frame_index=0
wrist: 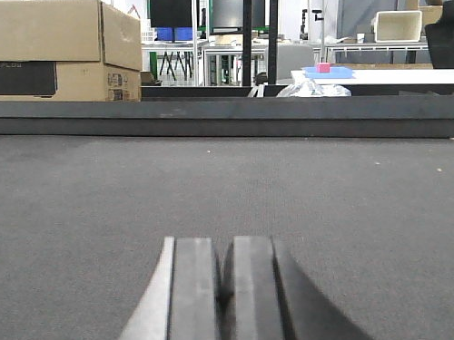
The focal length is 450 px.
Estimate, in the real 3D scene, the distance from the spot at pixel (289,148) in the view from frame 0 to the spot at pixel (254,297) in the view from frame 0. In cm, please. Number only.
76.0
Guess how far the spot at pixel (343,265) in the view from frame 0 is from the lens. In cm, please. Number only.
45.1
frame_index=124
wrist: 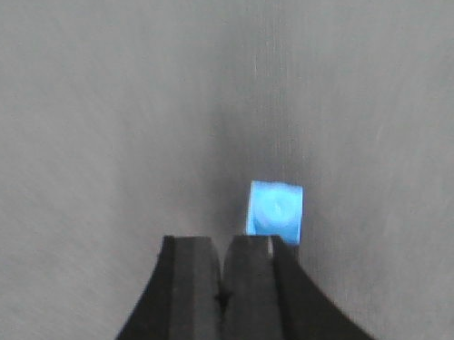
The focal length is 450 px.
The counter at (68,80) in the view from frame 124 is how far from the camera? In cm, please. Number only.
32.5
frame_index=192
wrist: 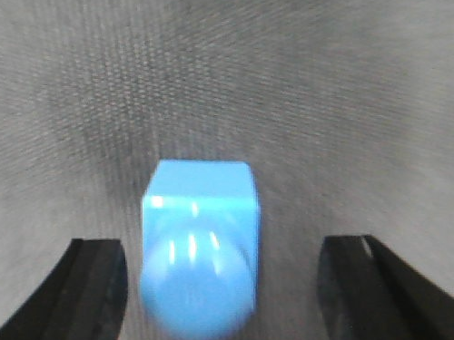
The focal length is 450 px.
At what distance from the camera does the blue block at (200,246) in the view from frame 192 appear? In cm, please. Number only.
10.8
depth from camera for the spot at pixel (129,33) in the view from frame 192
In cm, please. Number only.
14.7
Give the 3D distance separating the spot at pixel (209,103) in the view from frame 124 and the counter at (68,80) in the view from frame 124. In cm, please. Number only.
10.4
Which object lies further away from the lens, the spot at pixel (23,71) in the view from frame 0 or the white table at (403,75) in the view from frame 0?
white table at (403,75) in the view from frame 0
